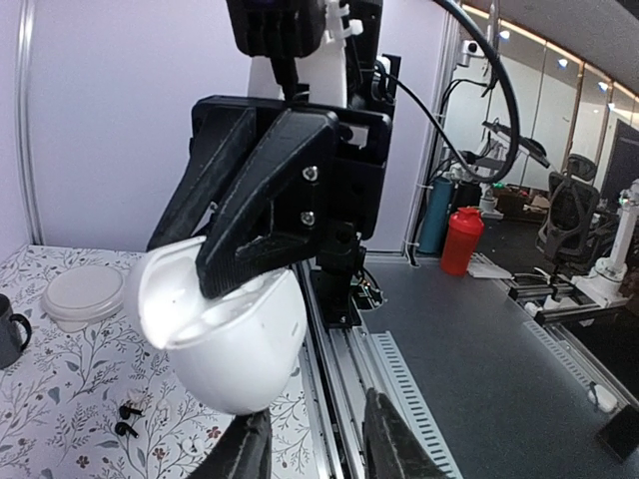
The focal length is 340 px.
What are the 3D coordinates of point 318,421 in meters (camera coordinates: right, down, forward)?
(0.002, 0.239, 0.393)

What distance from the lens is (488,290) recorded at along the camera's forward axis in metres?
0.763

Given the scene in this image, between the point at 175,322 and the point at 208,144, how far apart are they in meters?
0.073

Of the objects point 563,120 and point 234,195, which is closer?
point 234,195

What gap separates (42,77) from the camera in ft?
1.887

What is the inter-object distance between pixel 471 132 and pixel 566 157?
6.457 feet

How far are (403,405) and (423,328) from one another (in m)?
0.204

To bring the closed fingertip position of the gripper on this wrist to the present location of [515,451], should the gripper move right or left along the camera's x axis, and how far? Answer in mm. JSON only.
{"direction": "right", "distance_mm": 270}

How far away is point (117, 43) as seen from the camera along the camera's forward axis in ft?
1.923

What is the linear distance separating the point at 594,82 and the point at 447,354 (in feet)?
17.913

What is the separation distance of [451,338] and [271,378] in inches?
23.32

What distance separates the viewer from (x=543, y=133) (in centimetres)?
380.1

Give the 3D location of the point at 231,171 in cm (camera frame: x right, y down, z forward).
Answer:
(-3.2, -2.4, 12.4)

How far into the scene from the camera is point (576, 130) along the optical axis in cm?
376.6

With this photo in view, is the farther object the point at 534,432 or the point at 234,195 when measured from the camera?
the point at 534,432

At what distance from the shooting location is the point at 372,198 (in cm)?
15.6

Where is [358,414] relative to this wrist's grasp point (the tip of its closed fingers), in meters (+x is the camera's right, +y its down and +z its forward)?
(0.056, 0.187, 0.315)

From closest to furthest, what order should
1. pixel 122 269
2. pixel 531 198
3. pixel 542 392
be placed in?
pixel 542 392 → pixel 122 269 → pixel 531 198

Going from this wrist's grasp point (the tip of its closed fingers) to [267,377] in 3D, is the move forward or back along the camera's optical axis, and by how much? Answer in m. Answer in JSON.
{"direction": "back", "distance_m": 0.025}

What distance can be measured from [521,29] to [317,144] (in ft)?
15.811

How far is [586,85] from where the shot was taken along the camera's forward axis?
352.4 cm

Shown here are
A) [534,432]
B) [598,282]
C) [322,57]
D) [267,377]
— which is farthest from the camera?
[598,282]

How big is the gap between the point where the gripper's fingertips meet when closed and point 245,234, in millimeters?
58

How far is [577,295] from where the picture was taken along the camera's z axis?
75.0cm

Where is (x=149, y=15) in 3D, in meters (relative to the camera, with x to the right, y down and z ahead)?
(-0.365, -0.480, 0.575)

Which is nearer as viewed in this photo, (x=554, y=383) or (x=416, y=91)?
(x=554, y=383)

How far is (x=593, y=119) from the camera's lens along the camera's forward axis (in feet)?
12.160
